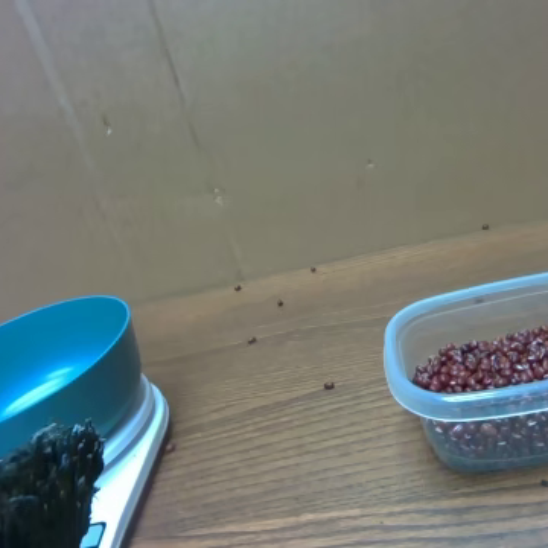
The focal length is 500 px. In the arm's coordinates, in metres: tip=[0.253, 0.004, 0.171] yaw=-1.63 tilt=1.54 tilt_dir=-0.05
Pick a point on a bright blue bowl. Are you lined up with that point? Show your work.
Bright blue bowl: pixel (12, 385)
Going straight down, the gripper lands: below the picture
Error right in the picture ≈ -0.318 m
Error up in the picture ≈ 0.254 m
Picture right, in the arm's axes = (cos(yaw), sin(yaw)) = (cos(-1.63), sin(-1.63)) = (-0.059, -0.998)
Picture up, in the arm's axes = (-sin(yaw), cos(yaw)) = (0.998, -0.059)
Move = error right * picture right + error up * picture up = -0.318 * (-0.059, -0.998) + 0.254 * (0.998, -0.059) = (0.272, 0.302) m
Target = tip + move = (0.253, 0.004) + (0.272, 0.302) = (0.525, 0.306) m
Length of the move = sqrt(0.272^2 + 0.302^2) = 0.406 m
Lined up (within 0.02 m)? 0.406 >= 0.02, so no
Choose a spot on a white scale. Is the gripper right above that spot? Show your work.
White scale: pixel (133, 466)
Going straight down, the gripper lands: below the picture
Error right in the picture ≈ -0.191 m
Error up in the picture ≈ 0.177 m
Picture right, in the arm's axes = (cos(yaw), sin(yaw)) = (cos(-1.63), sin(-1.63)) = (-0.059, -0.998)
Picture up, in the arm's axes = (-sin(yaw), cos(yaw)) = (0.998, -0.059)
Move = error right * picture right + error up * picture up = -0.191 * (-0.059, -0.998) + 0.177 * (0.998, -0.059) = (0.188, 0.180) m
Target = tip + move = (0.253, 0.004) + (0.188, 0.180) = (0.441, 0.184) m
Length of the move = sqrt(0.188^2 + 0.180^2) = 0.260 m
Lined up (within 0.02 m)? 0.260 >= 0.02, so no
